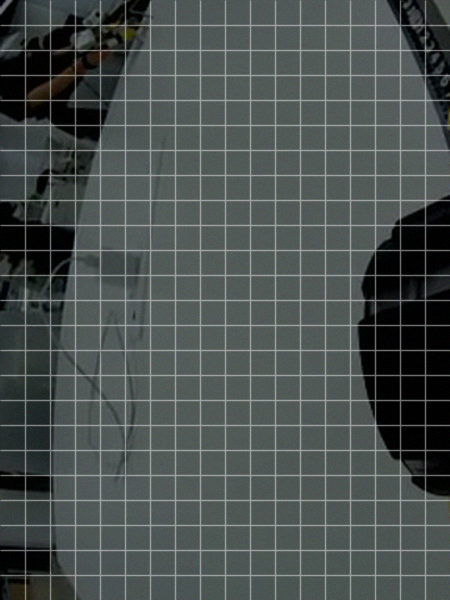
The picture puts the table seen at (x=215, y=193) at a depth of 15.0 inches.
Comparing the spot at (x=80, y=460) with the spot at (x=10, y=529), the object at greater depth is the spot at (x=10, y=529).
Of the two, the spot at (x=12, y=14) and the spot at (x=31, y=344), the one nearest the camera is the spot at (x=31, y=344).
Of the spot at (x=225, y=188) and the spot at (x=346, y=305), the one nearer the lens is the spot at (x=346, y=305).
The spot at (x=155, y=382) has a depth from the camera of 16.3 inches.
